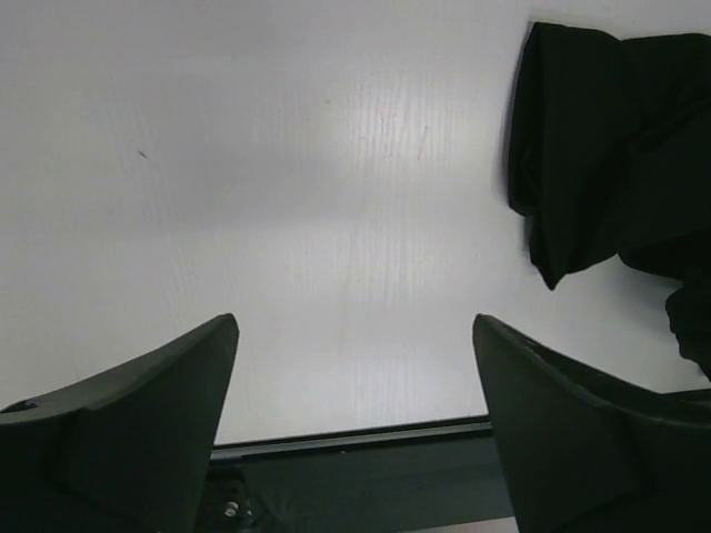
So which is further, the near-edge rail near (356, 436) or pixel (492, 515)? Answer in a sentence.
Seen from the camera, of the near-edge rail near (356, 436) and pixel (492, 515) the further one is pixel (492, 515).
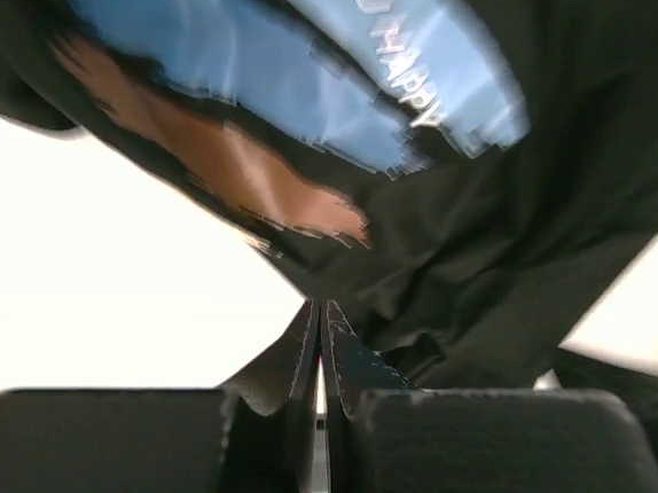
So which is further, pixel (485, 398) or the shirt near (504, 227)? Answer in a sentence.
Seen from the camera, of pixel (485, 398) and the shirt near (504, 227) the further one is the shirt near (504, 227).
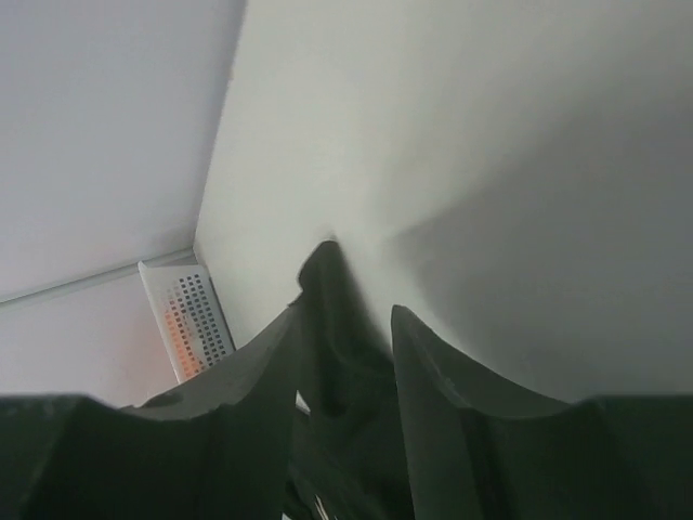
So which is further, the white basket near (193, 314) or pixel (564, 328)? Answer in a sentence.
Seen from the camera, of the white basket near (193, 314) and pixel (564, 328) the further one is the white basket near (193, 314).
